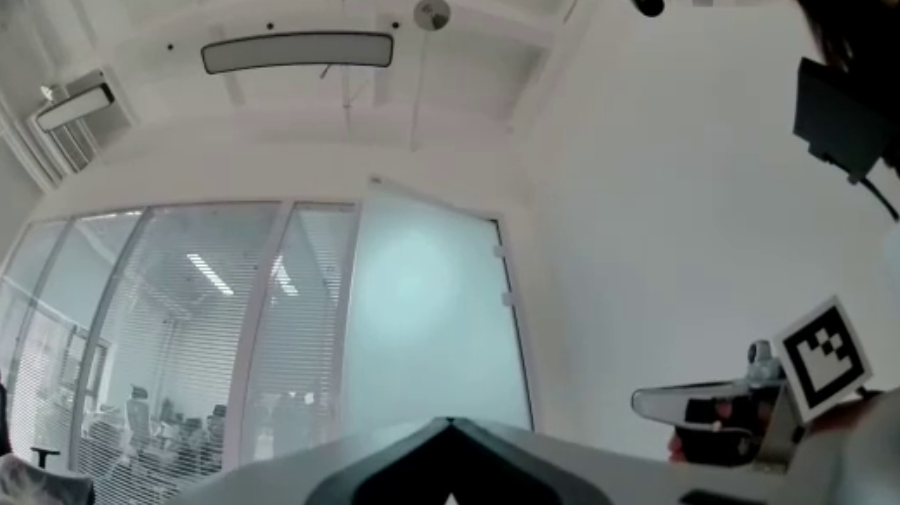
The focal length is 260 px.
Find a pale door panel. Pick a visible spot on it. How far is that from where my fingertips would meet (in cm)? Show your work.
Where the fingertips would meet: pixel (472, 408), depth: about 11.0 cm
Pale door panel: pixel (423, 313), depth: about 133.7 cm
Ahead = object depth - fingertip depth = 133.7 - 11.0 = 122.7 cm
Right of the fingertips: about -17.2 cm
Down from the fingertips: about 7.5 cm
Total distance = sqrt(ahead^2 + right^2 + down^2) = sqrt(122.7^2 + (-17.2)^2 + 7.5^2) = 124.1 cm
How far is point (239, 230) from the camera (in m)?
1.27
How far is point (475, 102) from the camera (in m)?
2.29
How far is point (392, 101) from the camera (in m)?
2.19
